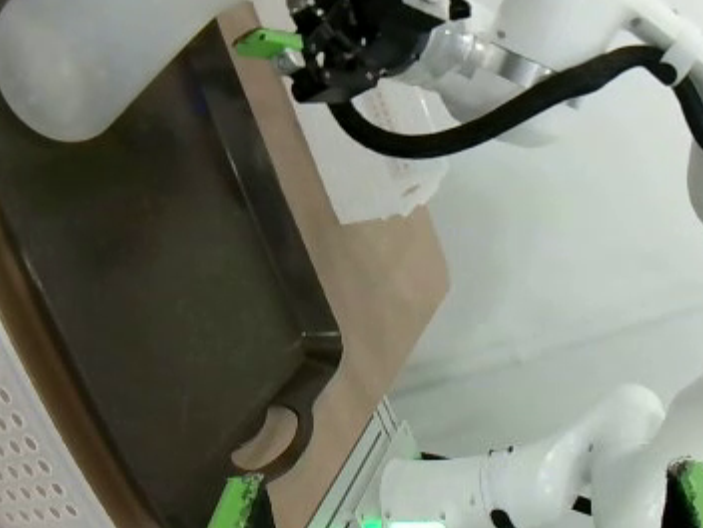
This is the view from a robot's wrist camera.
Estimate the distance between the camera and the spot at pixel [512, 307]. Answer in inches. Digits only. 75.7
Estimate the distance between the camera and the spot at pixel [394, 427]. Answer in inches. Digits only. 44.1
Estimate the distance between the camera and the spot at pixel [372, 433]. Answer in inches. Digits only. 41.7
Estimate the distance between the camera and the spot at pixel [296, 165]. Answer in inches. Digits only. 28.0
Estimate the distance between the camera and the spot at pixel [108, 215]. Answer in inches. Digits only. 17.9
